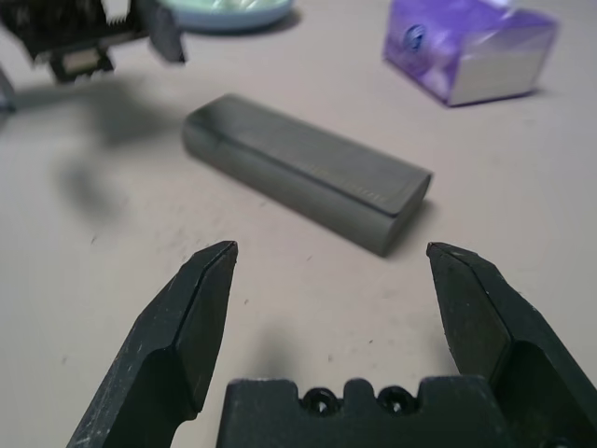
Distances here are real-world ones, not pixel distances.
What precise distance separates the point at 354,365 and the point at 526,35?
1.026 ft

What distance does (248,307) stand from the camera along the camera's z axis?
0.164 metres

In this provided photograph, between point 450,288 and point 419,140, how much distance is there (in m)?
0.194

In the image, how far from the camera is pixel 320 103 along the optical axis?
0.315m

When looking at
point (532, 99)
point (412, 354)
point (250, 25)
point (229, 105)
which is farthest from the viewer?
point (250, 25)

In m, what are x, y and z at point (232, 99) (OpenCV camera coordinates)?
(-0.043, -0.086, 0.259)

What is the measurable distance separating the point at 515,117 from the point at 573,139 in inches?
1.85

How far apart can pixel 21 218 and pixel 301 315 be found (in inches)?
6.31

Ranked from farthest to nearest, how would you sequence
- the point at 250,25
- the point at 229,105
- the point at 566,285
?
1. the point at 250,25
2. the point at 229,105
3. the point at 566,285

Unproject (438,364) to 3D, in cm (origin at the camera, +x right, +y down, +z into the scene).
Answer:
(5.9, 5.9, 14.8)

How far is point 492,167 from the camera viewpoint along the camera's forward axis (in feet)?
0.837

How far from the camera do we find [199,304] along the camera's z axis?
0.090 meters

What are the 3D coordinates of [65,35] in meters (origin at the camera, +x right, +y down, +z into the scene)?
(-0.127, -0.103, 0.203)

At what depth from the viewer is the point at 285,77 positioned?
1.156 feet

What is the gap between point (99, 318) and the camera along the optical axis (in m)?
0.156

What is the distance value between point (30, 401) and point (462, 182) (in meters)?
0.251

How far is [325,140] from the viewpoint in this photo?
0.731 ft

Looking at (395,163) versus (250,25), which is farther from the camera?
(250,25)

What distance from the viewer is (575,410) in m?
0.063

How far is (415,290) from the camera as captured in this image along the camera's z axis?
0.175m

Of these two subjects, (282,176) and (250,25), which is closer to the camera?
(282,176)

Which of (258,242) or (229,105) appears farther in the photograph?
(229,105)

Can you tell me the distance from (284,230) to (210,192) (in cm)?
5.4
